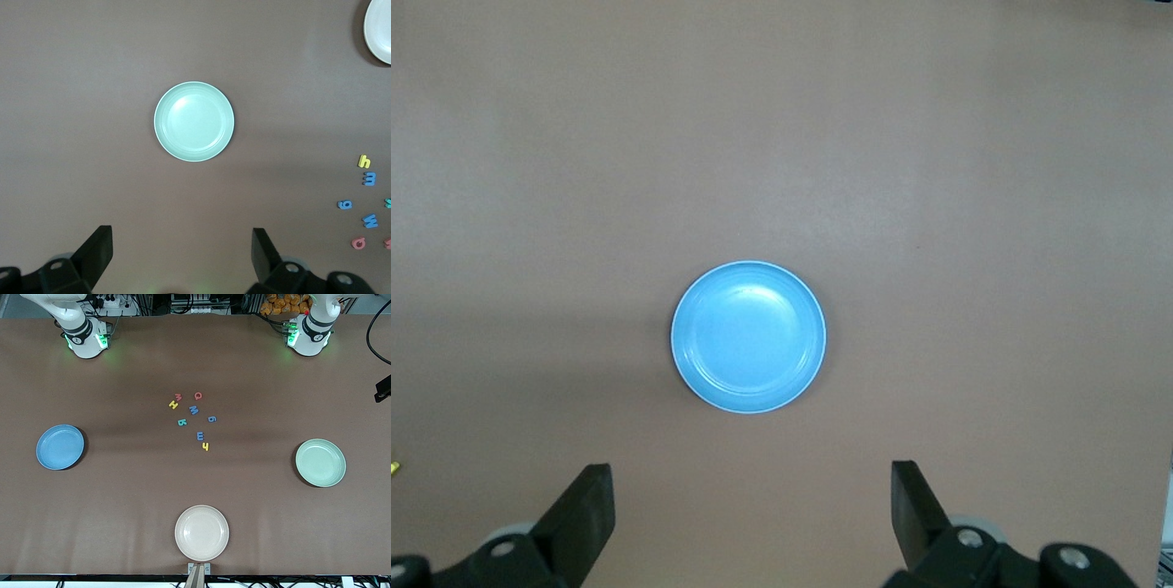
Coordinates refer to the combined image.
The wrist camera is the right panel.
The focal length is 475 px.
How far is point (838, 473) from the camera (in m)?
0.652
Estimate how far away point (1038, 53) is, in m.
0.629
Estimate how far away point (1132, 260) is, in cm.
66.2
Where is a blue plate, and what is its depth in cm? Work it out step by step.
Location: (747, 337)
Edges: (671, 337), (826, 337)
Span in the image = 826 - 671 = 155 px
Real span ≈ 19.9 cm
Depth = focal length · real span / span in the image = 475 · 19.9 / 155 = 61.0 cm
